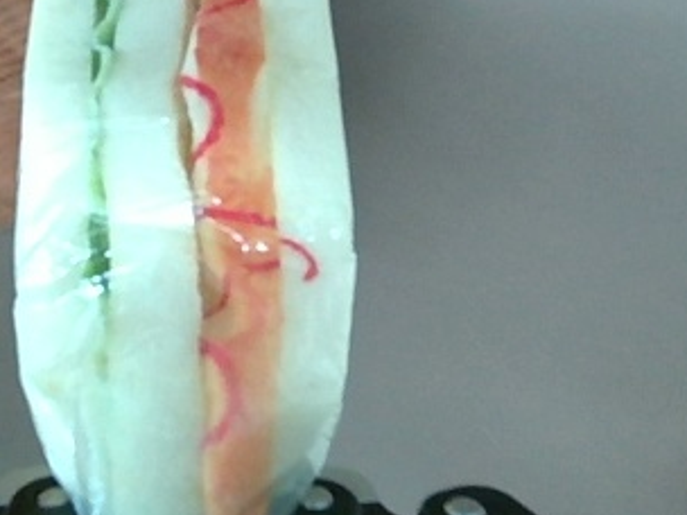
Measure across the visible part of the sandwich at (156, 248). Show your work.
True size ≈ 5.0 cm
Endpoints: (14, 248), (353, 248)
Size in pixels = 353 - 14 = 339 px
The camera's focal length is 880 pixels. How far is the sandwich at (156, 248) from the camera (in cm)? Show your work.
Distance = focal length · true size / size in pixels = 880 · 5.0 / 339 = 13.0 cm
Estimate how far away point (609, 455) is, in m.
0.383
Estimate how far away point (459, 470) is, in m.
0.394
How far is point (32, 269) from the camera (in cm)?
12.6
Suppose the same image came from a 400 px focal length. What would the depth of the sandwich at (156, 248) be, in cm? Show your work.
Distance = focal length · true size / size in pixels = 400 · 5.0 / 339 = 5.9 cm
